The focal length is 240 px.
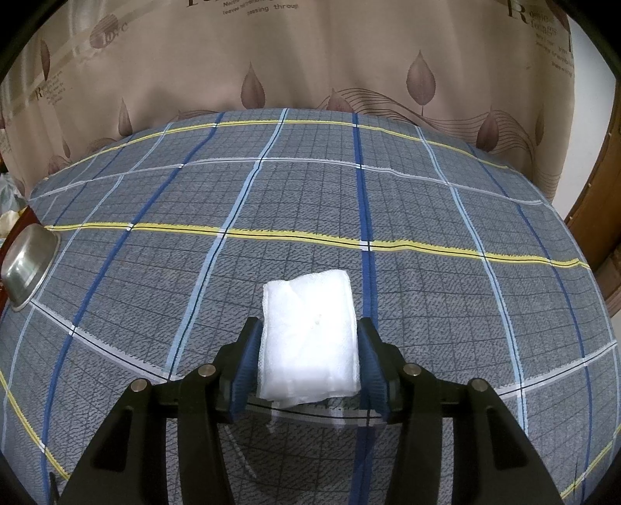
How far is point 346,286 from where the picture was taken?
117mm

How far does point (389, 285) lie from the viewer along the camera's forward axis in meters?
0.142

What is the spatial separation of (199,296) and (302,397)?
0.087 m

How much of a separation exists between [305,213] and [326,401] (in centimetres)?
13.4

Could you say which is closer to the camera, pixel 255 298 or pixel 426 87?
pixel 255 298

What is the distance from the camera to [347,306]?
0.111 metres

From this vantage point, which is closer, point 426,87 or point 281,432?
point 281,432

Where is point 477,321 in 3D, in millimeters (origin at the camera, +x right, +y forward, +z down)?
(109, 124, 38)

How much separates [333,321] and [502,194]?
0.288 metres

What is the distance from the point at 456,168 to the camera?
0.252 meters

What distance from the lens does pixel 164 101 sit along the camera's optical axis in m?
0.298

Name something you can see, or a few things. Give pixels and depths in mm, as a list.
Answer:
- plaid bed (446, 295): 137 mm

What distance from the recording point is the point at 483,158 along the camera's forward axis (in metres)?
0.290

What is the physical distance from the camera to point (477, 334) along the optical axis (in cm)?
11.9

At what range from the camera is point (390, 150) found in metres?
0.260

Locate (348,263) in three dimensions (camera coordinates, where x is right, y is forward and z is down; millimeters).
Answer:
(25, 153, 0)

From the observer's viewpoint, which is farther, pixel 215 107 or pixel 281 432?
pixel 215 107

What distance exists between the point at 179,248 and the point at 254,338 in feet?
0.351
